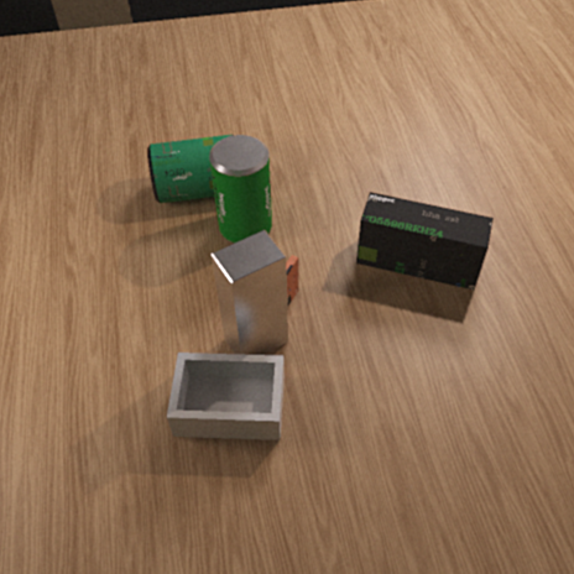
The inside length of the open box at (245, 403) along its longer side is 9.0 cm.
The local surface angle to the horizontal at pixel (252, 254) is 0°.
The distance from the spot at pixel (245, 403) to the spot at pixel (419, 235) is 26.0 cm.
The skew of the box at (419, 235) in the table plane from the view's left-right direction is 17°.
